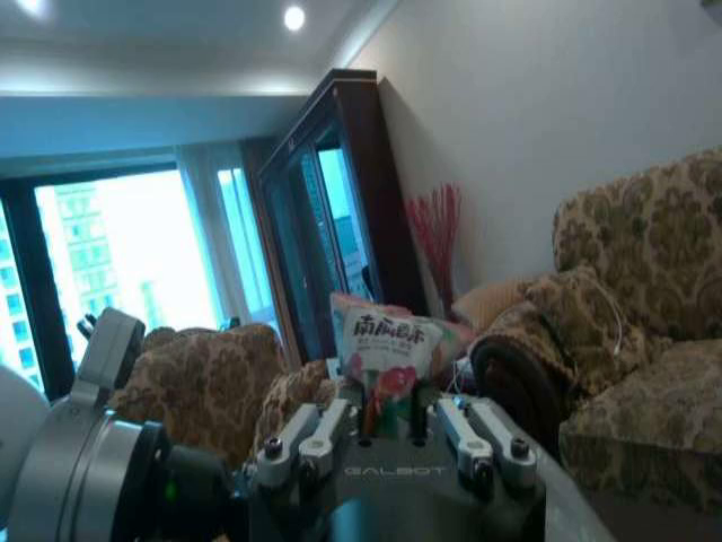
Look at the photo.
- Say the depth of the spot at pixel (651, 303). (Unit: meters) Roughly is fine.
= 1.40
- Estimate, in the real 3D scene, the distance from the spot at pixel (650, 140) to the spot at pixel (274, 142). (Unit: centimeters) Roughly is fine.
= 352
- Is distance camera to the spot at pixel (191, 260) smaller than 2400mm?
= no
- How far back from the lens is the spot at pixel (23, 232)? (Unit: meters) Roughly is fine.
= 3.01
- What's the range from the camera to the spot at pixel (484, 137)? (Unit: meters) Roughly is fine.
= 2.25
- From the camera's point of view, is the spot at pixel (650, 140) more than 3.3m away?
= no
